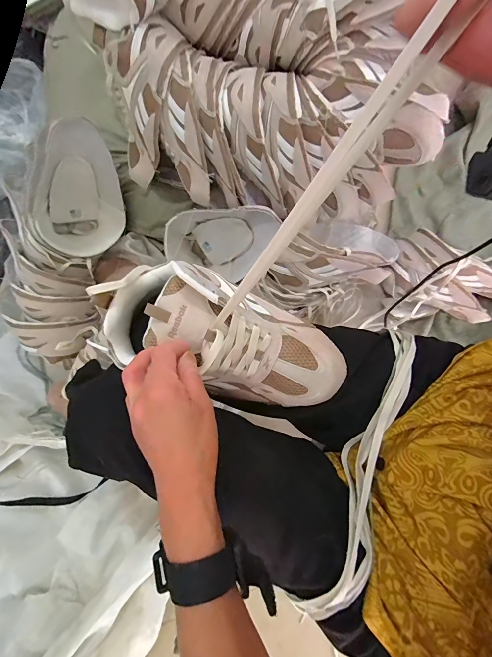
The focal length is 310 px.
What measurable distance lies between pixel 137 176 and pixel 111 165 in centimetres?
6.7

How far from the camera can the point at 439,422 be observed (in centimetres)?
28.7

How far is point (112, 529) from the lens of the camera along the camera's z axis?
58.1 centimetres

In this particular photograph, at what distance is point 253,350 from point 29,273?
0.503 m

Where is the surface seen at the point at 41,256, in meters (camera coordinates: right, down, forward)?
(-0.395, -0.138, 0.602)

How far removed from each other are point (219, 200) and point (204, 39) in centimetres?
22.3

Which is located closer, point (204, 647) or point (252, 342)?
point (204, 647)

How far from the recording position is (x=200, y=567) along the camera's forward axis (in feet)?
0.644

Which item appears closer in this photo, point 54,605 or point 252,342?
point 252,342

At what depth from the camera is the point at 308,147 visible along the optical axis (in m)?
0.475

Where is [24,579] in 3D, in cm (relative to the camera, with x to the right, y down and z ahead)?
(-41.0, 46.6, 58.0)

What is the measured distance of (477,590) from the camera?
234 mm

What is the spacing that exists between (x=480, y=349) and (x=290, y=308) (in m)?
0.306

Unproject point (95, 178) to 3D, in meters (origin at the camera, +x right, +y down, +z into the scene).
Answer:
(-0.288, -0.288, 0.598)

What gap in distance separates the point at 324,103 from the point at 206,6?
0.200m

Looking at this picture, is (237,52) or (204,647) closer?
(204,647)

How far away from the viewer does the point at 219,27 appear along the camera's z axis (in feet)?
1.450

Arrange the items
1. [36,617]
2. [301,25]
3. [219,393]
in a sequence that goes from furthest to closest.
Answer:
[36,617], [301,25], [219,393]

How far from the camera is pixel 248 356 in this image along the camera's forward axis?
0.315 meters

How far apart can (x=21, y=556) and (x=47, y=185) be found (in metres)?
0.701

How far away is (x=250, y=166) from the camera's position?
0.500m

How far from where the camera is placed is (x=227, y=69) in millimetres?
457

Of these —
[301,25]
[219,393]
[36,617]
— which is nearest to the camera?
[219,393]
